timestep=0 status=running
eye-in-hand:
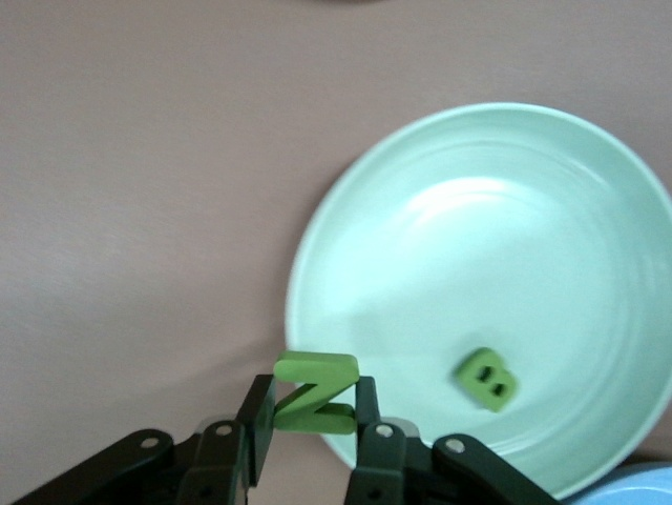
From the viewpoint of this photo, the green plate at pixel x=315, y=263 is 18.8 cm away.
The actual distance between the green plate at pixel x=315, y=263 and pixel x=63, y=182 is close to 12.8 cm.
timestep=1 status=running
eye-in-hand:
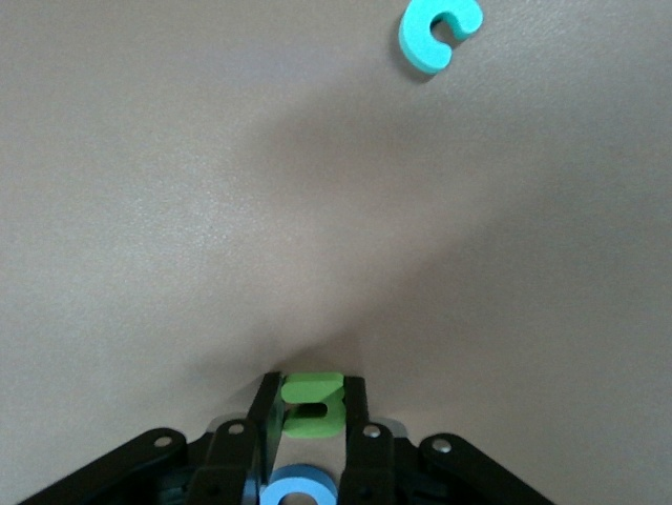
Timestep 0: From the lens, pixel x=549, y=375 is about 21.8 cm away.
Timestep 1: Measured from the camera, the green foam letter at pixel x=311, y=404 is 15.9 cm away.
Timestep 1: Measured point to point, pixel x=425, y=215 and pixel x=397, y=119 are 3.5 cm apart.
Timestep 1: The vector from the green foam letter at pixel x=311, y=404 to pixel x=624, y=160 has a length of 14.5 cm.
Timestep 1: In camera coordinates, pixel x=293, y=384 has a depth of 15.0 cm.
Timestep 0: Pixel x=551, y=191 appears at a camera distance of 20.8 cm.
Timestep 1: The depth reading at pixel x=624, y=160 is 14.3 cm.
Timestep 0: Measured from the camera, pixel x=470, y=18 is 20.4 cm away.
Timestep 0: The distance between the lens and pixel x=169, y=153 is 19.8 cm.
